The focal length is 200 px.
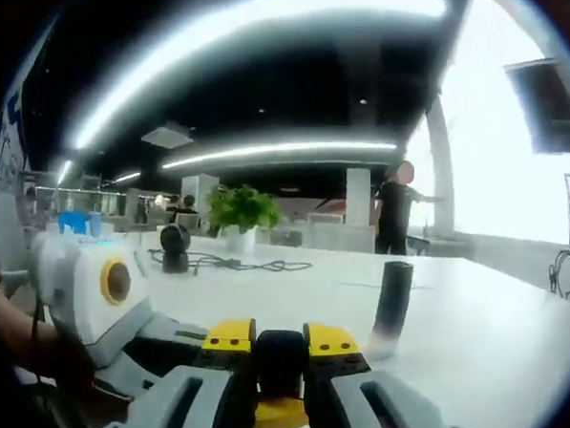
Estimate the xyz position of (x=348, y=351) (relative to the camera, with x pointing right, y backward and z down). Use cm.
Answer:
(2.7, -6.7, 5.7)

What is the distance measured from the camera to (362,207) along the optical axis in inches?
182.25

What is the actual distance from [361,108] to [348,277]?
9.252 ft

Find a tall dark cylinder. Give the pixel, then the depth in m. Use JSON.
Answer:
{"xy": [391, 300], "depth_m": 0.186}

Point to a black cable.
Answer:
(250,267)

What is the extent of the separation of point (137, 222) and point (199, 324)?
5083 mm

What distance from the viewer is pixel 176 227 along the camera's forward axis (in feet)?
1.663

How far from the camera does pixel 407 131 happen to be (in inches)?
114.20

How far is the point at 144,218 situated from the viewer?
4072 millimetres

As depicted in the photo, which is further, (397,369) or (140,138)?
(140,138)

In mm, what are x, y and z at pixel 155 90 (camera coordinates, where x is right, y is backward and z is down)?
(-1776, -1950, -1725)

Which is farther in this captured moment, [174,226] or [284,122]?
[284,122]

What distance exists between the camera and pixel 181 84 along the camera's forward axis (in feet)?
6.538

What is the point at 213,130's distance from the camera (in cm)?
332.1

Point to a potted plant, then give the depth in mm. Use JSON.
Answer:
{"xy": [242, 211], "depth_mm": 856}

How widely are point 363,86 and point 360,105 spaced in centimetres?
42.8

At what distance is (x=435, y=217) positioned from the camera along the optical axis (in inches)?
78.13

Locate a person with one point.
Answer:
(393, 211)

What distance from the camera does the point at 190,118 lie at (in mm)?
2861

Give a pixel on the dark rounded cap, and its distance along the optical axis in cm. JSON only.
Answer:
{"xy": [281, 364], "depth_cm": 7.3}

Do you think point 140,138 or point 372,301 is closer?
point 372,301

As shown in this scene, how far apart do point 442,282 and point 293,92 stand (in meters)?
2.682
